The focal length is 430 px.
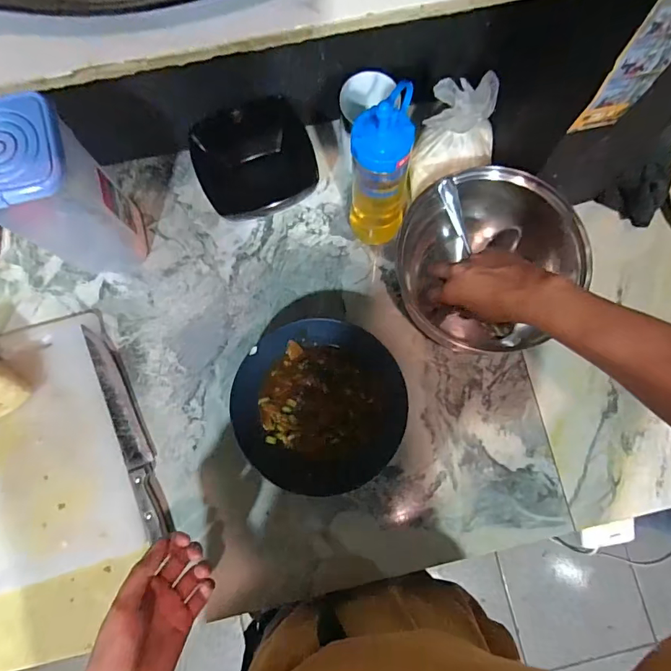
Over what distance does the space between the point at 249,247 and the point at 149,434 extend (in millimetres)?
267

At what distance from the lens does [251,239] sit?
0.588 metres

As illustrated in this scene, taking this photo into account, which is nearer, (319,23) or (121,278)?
(319,23)

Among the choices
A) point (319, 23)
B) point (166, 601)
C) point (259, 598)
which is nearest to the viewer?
point (319, 23)

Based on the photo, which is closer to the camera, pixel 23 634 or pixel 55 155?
pixel 55 155

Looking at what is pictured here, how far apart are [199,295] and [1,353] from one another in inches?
10.03

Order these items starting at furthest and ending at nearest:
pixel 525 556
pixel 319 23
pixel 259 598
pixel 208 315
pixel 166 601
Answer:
pixel 525 556 → pixel 208 315 → pixel 259 598 → pixel 166 601 → pixel 319 23

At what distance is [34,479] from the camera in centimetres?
51.7

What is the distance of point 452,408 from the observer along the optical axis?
0.523m

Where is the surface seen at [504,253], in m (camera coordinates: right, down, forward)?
(0.174, -0.082, 0.440)

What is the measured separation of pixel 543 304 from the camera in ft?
1.294

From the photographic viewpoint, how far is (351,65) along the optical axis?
1.844 feet

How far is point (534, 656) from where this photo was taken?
1226 millimetres

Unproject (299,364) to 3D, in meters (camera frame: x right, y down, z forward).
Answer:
(-0.041, 0.037, 0.520)

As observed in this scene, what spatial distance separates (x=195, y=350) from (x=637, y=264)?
0.585 meters

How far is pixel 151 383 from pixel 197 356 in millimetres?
65

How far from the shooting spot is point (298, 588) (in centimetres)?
47.2

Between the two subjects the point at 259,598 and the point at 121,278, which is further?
the point at 121,278

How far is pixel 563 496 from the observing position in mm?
492

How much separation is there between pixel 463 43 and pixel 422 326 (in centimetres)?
34.8

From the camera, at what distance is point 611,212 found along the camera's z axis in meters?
0.561

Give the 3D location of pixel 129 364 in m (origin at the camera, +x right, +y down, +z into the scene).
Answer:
(-0.257, 0.040, 0.556)

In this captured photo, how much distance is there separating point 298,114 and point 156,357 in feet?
1.178
